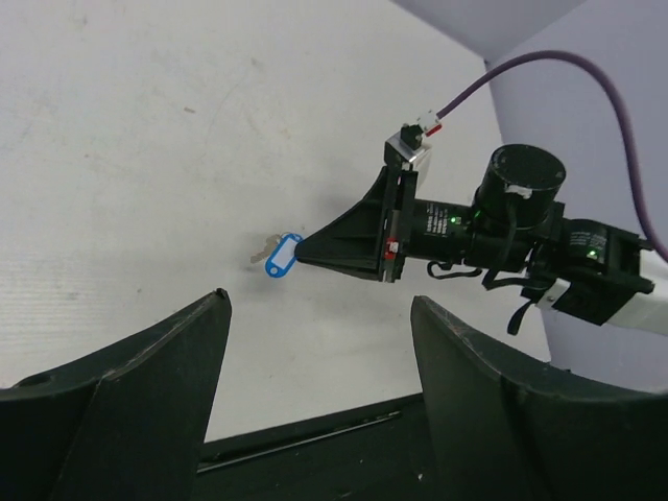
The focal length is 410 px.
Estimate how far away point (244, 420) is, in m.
0.403
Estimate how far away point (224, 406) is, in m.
0.394
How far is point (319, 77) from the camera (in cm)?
59.6
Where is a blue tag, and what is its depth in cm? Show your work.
Pixel: (282, 260)
Opposite edges: (271, 275), (298, 235)
Size in pixels = √((298 − 271)² + (275 − 235)²) = 48 px
Physical size ≈ 4.6 cm
Distance from the camera = focal length × physical size / size in pixels = 410 × 4.6 / 48 = 39.3 cm
